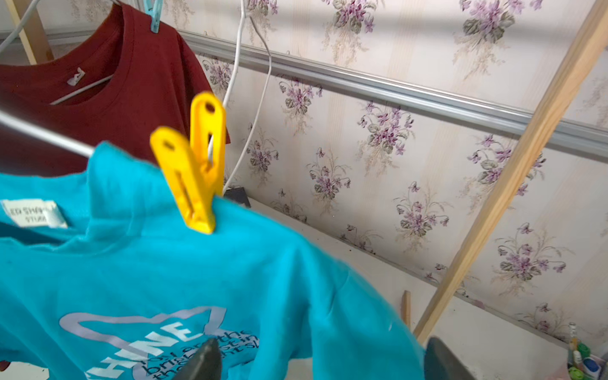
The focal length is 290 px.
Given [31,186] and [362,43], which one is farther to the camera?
[362,43]

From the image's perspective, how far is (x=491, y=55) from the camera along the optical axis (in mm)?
448

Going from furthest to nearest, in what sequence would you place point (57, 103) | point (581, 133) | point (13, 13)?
point (581, 133)
point (13, 13)
point (57, 103)

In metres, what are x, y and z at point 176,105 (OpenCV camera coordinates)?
(-0.235, -0.146, 0.547)

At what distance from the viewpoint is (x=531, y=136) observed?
0.258m

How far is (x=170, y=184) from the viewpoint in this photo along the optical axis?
0.130 meters

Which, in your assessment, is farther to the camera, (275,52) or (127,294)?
(275,52)

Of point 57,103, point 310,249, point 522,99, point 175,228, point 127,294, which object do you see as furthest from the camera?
point 522,99

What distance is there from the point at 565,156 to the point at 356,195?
1.300 feet

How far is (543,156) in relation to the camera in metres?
0.466

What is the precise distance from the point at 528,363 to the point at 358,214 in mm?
431

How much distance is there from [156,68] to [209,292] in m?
0.434

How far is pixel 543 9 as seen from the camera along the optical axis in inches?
15.48

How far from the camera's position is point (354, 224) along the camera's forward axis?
73.8cm

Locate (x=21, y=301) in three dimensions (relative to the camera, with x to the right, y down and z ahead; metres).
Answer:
(-0.193, 0.071, 0.208)

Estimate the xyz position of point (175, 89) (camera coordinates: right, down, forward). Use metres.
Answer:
(-0.236, -0.174, 0.548)

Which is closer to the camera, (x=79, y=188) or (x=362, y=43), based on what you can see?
(x=79, y=188)

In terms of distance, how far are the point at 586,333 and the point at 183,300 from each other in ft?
2.536

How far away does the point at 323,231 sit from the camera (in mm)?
801

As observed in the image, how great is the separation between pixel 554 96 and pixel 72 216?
367 millimetres

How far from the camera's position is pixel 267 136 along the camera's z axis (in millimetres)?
768

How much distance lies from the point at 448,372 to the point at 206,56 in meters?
0.814

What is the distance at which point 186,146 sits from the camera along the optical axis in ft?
0.390
